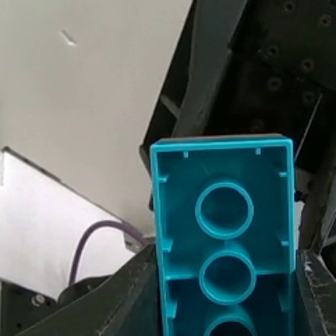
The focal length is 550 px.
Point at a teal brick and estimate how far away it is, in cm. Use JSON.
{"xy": [226, 279], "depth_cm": 13.2}
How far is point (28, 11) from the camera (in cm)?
58.0
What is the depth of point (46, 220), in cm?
70.1
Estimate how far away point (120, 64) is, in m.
0.66
